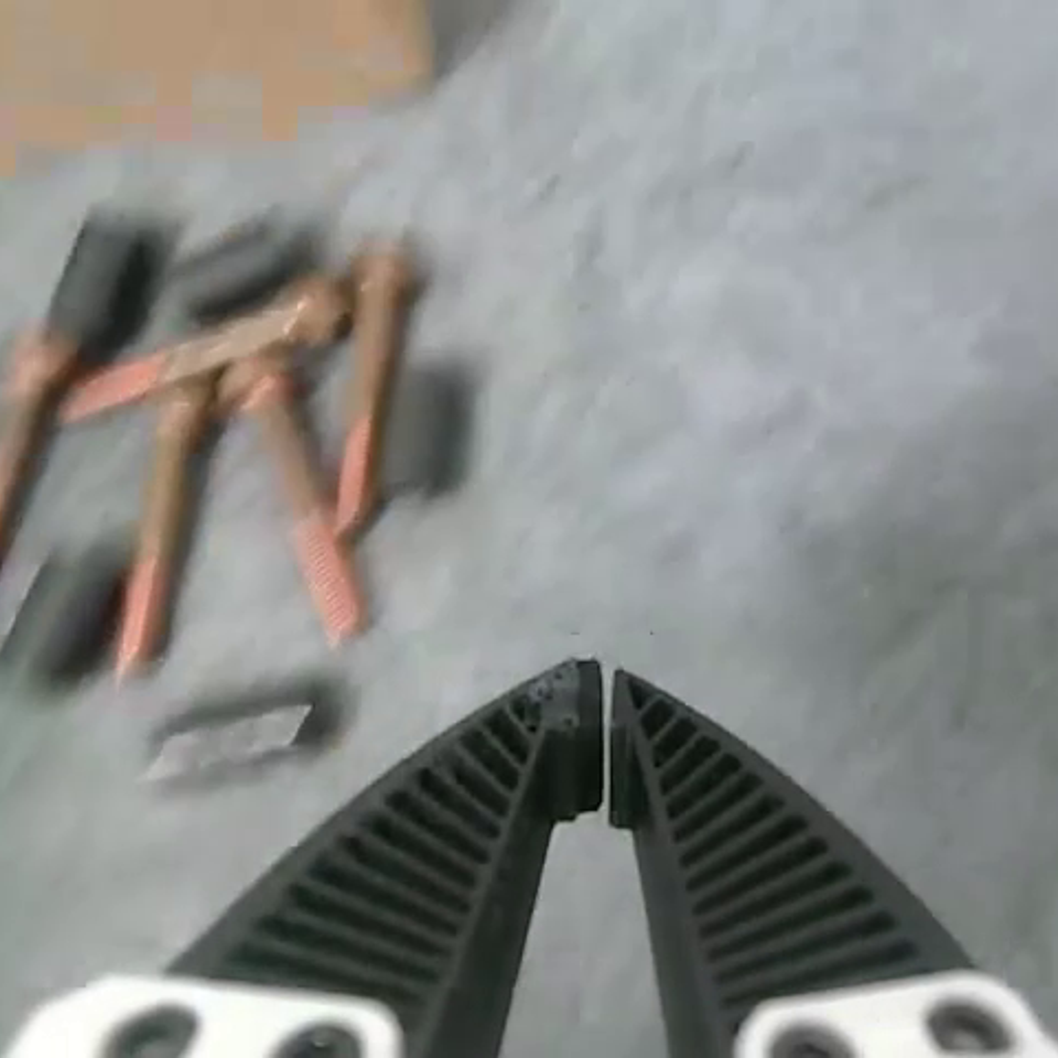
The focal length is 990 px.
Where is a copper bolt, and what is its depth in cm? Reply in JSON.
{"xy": [382, 276], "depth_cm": 24.8}
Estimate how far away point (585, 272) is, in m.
0.262
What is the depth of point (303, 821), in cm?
23.0
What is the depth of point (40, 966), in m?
0.225
